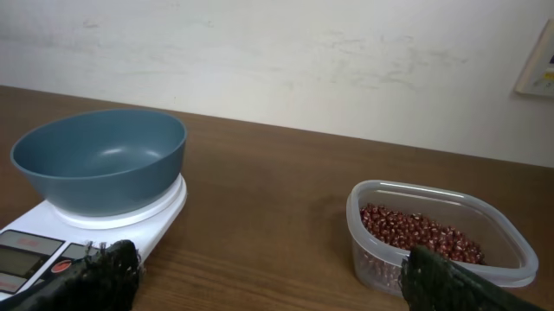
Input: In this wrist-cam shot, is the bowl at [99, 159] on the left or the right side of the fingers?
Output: Left, I think.
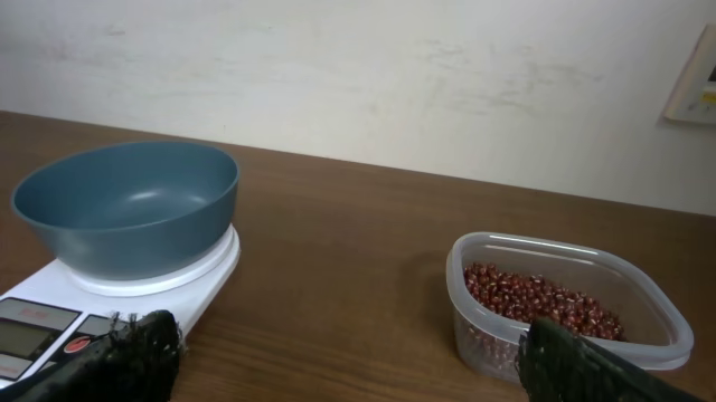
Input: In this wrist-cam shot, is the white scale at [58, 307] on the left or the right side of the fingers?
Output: Left, I think.
